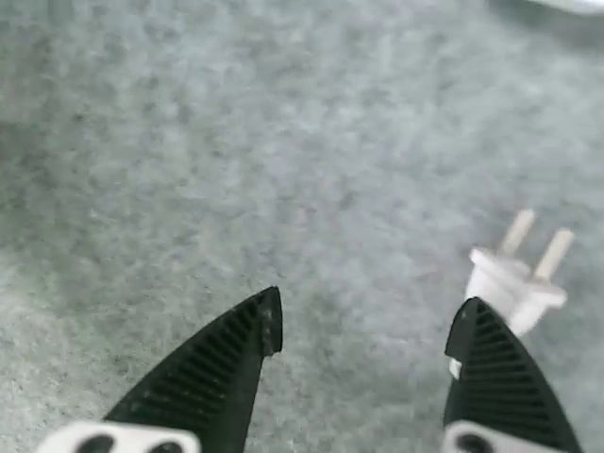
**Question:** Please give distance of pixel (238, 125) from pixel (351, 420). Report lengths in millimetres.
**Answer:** 119 mm

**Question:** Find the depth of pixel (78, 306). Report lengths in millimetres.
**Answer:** 171 mm

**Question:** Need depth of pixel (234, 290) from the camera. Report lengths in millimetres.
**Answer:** 152 mm

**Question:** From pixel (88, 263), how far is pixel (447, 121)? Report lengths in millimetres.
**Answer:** 136 mm

